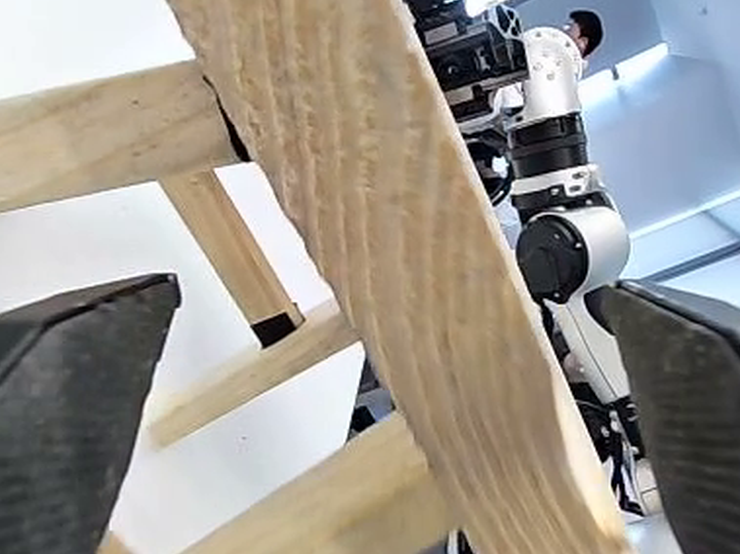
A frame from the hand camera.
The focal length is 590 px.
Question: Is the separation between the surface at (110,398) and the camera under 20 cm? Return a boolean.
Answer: true

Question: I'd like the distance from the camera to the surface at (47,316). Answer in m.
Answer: approx. 0.07 m

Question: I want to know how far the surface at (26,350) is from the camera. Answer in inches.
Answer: approx. 3 in

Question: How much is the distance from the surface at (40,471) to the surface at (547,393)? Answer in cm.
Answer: approx. 8 cm

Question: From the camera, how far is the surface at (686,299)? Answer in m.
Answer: approx. 0.08 m

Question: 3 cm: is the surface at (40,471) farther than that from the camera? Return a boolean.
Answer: true

